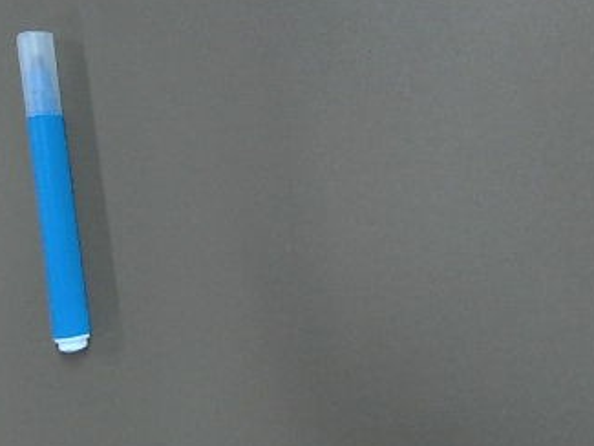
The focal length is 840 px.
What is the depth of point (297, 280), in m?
0.342
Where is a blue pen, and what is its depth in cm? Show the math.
Position in the image: (33, 46)
Endpoints: (34, 32), (74, 352)
Apparent size = sqrt((74 - 34)**2 + (352 - 32)**2) = 322 px
Actual size ~ 13.4 cm
Distance from the camera = focal length * actual size / apparent size = 840 * 13.4 / 322 = 35.0 cm
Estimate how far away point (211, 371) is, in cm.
34.7
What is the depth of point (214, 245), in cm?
34.8
